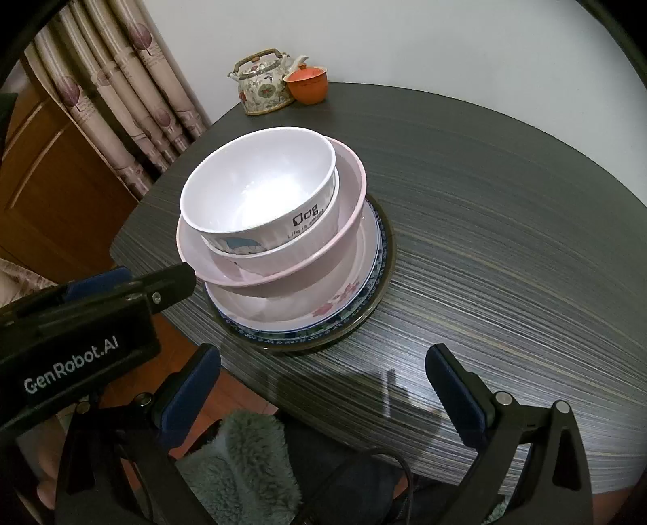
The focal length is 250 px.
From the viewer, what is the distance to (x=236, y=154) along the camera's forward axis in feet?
0.58

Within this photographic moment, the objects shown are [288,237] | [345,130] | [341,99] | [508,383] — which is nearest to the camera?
[288,237]

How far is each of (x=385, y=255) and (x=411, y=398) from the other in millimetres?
121

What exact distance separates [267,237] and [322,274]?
0.05 m

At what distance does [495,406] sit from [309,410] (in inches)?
6.16

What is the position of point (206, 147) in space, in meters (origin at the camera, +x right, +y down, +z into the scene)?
(-0.234, -0.251, 0.412)

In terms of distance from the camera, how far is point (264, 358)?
0.21 m

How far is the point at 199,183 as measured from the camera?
0.16m

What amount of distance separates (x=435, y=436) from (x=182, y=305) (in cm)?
28.5

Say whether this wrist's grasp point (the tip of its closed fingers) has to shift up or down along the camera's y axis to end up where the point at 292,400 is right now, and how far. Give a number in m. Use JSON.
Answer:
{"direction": "down", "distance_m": 0.070}

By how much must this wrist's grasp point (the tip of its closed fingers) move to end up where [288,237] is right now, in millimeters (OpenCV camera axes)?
(-20, -56, 5)

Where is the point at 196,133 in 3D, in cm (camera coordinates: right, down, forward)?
(-48.6, -53.3, 75.3)

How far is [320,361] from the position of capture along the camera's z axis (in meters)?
0.20

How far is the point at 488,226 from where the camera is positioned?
8.84 inches

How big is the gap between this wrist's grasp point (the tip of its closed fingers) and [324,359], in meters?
0.08

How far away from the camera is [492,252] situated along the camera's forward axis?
212mm

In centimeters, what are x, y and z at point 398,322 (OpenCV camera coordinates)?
(6.2, 4.2, 20.4)

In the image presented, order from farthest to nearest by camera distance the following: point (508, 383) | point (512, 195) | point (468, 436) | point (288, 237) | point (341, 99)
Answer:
point (341, 99)
point (512, 195)
point (508, 383)
point (288, 237)
point (468, 436)

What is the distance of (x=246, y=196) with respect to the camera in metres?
0.19

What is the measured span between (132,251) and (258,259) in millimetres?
335

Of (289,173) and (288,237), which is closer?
(288,237)

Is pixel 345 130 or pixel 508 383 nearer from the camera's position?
pixel 508 383

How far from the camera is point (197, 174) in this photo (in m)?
0.16

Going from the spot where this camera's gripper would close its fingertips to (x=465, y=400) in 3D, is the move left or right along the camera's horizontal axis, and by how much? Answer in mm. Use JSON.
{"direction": "right", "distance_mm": 49}

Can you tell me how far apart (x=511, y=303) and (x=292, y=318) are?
0.655ft

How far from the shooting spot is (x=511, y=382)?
0.504ft

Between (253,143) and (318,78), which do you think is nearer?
(253,143)
